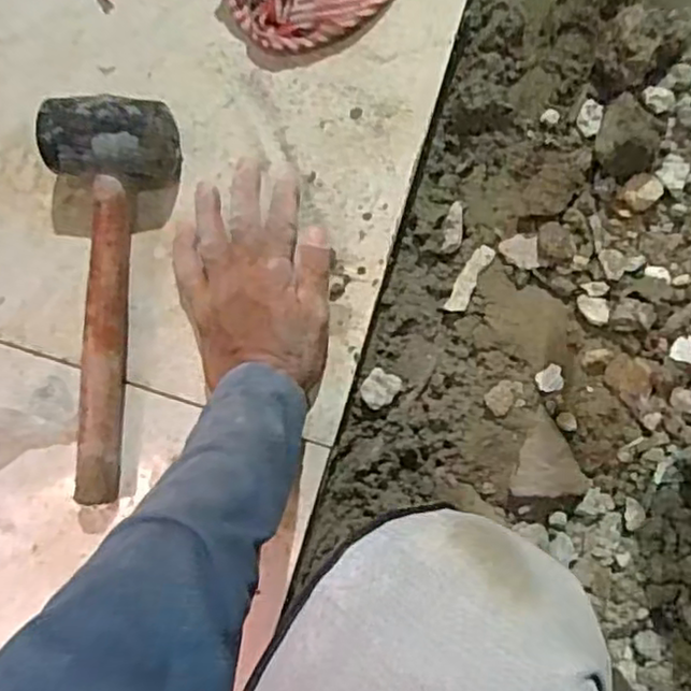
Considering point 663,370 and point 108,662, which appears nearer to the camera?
point 108,662

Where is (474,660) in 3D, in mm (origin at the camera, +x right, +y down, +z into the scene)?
(36, 88, 196)

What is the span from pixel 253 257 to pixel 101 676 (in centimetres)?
31.1

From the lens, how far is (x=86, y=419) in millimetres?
550

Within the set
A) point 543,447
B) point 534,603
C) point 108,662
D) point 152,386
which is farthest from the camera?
point 152,386

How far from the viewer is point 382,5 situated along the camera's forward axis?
549mm

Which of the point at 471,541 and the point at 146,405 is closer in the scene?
the point at 471,541

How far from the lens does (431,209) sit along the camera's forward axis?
1.857 feet

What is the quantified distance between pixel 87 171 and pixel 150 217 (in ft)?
0.180

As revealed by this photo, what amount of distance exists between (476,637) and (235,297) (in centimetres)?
36.5

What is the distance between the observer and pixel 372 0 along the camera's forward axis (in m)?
0.550

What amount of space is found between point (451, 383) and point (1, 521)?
1.214ft

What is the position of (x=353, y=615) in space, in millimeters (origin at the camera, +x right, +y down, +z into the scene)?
(3, 80, 212)

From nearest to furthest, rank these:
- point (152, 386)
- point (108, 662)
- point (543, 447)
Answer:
point (108, 662) < point (543, 447) < point (152, 386)

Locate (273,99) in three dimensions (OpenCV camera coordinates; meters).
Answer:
(-0.052, -0.186, 0.564)

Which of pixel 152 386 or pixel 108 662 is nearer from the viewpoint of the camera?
pixel 108 662

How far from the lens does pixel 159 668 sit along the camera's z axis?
0.976ft

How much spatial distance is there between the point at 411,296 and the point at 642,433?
8.19 inches

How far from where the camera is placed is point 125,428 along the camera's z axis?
57.8 cm

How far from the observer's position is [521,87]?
1.825ft

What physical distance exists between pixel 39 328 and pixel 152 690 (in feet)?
1.256

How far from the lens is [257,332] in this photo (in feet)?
1.669

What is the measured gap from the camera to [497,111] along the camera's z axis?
1.782 feet
